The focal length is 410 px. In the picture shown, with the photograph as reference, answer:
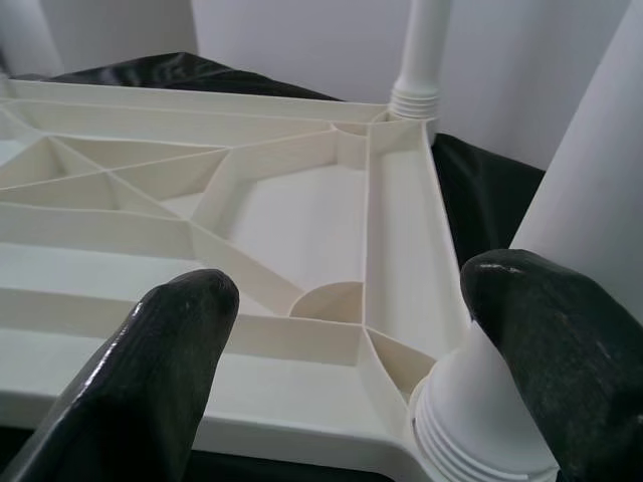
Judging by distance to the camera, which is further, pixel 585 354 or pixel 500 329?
pixel 500 329

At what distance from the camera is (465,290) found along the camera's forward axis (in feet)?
0.318

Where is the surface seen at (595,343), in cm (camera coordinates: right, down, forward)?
(4.1, 1.6, 6.1)

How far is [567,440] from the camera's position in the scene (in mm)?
65

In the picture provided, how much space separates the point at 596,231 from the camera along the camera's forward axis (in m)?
0.085

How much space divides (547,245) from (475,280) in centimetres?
1.8

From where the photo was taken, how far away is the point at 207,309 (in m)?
0.085

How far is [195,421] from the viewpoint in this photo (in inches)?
3.03

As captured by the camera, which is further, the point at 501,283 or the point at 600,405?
the point at 501,283

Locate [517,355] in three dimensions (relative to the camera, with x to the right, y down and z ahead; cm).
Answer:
(3.9, 2.4, 8.1)

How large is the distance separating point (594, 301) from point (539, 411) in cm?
2.3

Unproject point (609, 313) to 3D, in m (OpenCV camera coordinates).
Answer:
(0.045, 0.012, 0.063)

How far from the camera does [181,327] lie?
0.072 metres

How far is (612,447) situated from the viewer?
57 millimetres

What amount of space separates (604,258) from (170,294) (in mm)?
89

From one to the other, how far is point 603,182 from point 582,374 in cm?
4.1

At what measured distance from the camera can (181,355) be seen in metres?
0.070

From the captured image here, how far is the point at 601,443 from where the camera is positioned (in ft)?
0.193
